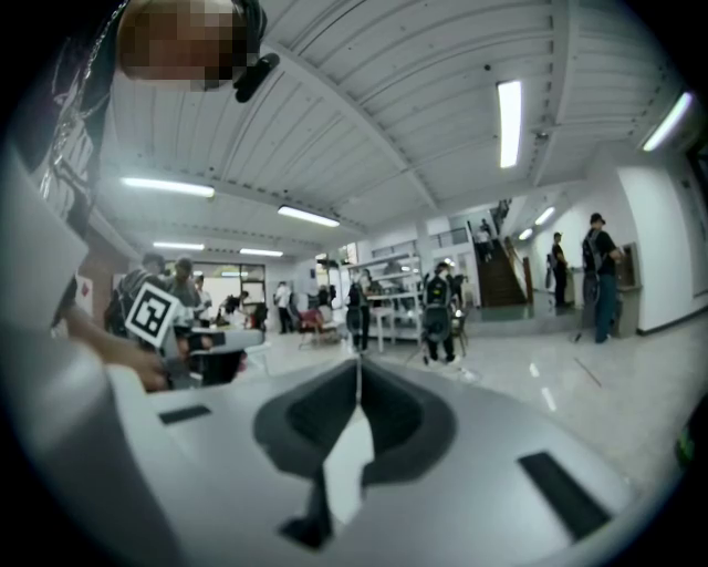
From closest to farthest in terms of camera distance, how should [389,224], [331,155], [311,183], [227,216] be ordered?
1. [331,155]
2. [311,183]
3. [227,216]
4. [389,224]

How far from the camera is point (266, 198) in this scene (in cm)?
237.6

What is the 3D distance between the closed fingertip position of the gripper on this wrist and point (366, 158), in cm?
252.2

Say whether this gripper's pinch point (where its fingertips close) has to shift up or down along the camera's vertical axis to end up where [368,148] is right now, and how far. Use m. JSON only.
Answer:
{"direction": "up", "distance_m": 1.702}

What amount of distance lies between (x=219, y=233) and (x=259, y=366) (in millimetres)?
3715

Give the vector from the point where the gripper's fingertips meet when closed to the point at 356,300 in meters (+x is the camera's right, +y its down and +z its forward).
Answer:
(-0.045, 0.327, 2.688)

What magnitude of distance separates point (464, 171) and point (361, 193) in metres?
1.776

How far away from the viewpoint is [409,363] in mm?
2296

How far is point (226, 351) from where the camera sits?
0.179 m

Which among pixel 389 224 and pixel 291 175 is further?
pixel 389 224

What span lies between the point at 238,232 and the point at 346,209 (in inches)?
110.48

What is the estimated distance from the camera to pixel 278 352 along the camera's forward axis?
327.7cm

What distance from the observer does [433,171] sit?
7.383 feet

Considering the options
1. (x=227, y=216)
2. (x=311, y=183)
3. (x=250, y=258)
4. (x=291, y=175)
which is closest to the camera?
(x=291, y=175)

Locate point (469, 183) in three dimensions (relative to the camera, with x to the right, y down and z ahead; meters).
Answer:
(2.041, -1.770, 2.504)

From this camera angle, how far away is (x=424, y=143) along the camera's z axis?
5.543 ft

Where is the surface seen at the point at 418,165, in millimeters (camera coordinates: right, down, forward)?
(778, -1492, 1878)

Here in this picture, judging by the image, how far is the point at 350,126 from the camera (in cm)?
143.9

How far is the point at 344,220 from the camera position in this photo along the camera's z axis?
382.1 centimetres

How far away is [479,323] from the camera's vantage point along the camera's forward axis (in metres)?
2.835

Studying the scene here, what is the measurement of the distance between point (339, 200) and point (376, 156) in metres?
1.250

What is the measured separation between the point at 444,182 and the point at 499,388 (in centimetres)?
314.8

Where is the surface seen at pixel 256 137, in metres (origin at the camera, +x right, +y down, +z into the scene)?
(-1.156, -1.567, 1.335)

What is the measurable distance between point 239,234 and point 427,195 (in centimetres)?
442.0

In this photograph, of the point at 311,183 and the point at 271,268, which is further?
the point at 271,268

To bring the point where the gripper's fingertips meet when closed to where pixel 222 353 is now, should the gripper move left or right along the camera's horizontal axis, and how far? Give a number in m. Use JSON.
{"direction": "left", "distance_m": 0.187}

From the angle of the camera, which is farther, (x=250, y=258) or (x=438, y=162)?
(x=250, y=258)
